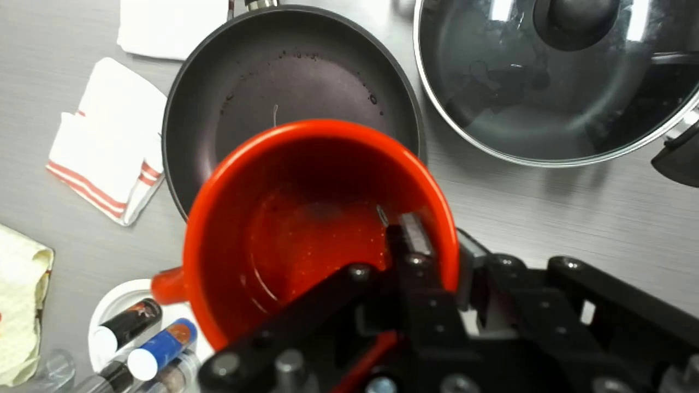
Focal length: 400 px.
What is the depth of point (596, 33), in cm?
42.2
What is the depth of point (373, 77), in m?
0.467
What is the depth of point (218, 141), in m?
0.530
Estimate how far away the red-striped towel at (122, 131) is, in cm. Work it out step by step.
Actual size: about 19.2 cm
Edges: (79, 195), (154, 86)
Size in pixels = sqrt((154 - 79)^2 + (195 - 86)^2) = 132 px
Depth = focal length * actual size / size in pixels = 400 * 19.2 / 132 = 58.2 cm
